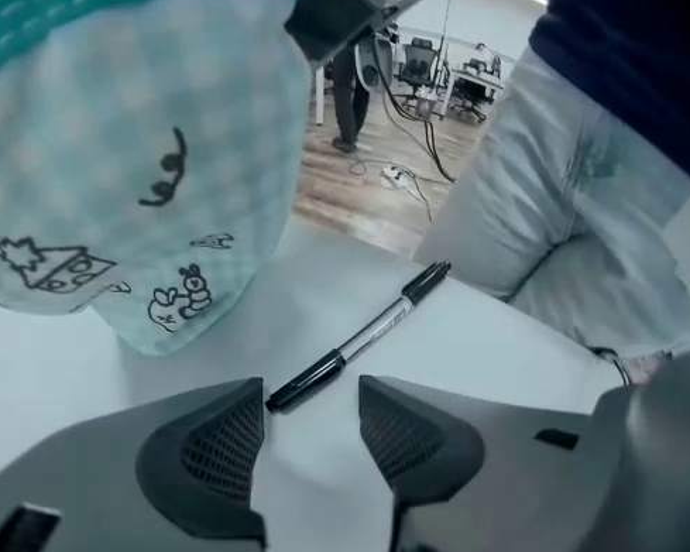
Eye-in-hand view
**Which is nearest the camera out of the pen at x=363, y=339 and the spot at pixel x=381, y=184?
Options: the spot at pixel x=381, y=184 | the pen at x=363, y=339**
the pen at x=363, y=339

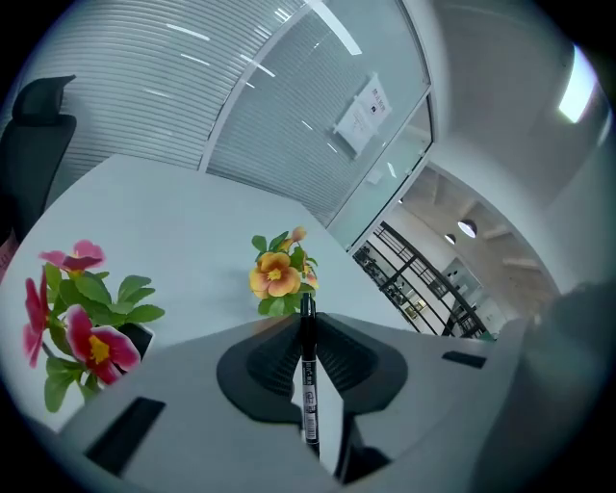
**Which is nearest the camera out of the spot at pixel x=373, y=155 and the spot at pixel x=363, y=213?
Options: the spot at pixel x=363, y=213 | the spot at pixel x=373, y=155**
the spot at pixel x=373, y=155

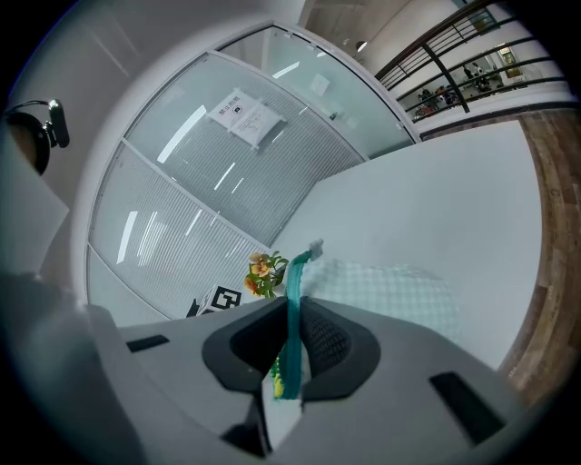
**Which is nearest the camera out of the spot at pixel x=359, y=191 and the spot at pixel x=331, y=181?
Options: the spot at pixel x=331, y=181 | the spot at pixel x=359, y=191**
the spot at pixel x=359, y=191

